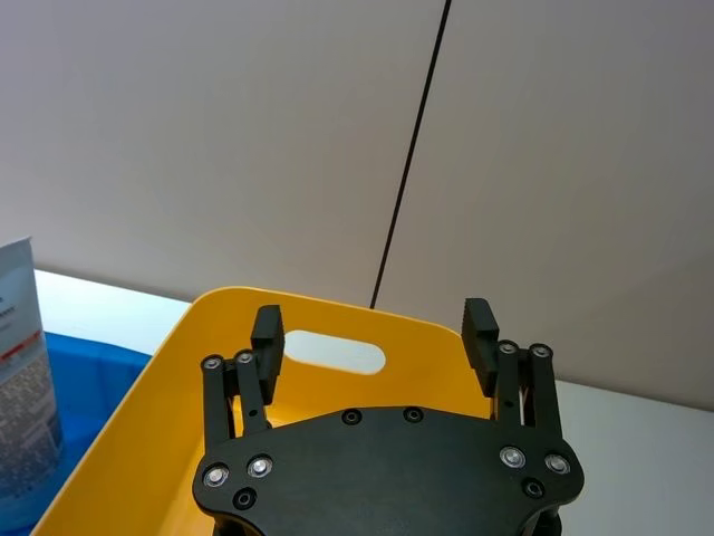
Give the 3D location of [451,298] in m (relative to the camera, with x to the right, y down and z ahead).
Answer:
(0.095, 0.033, 0.449)

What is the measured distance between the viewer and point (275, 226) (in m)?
0.419

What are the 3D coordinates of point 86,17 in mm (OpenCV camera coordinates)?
(-210, -191, 334)

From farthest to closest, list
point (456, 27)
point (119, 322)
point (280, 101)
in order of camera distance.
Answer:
point (119, 322), point (280, 101), point (456, 27)

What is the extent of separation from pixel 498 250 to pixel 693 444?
0.898ft

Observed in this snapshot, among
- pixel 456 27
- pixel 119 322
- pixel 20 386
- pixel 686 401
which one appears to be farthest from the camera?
pixel 686 401

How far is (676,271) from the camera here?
16.12 inches

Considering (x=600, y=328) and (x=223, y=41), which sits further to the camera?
(x=600, y=328)

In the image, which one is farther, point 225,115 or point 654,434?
point 654,434

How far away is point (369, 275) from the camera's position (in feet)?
1.449

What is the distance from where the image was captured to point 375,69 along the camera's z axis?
1.119 feet

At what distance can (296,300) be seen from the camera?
11.65 inches

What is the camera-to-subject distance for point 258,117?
0.367 m

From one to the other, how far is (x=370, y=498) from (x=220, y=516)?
0.034 metres

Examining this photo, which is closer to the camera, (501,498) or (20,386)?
(501,498)

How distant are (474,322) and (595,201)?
280 mm

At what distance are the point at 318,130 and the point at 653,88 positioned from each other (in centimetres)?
26.3

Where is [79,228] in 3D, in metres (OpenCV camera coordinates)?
(-0.278, -0.038, 0.434)

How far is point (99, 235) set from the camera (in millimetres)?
436

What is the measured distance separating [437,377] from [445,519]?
0.237 metres

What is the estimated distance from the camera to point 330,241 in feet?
1.392

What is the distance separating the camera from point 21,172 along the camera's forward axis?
1.330ft

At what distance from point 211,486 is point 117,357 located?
0.722 ft
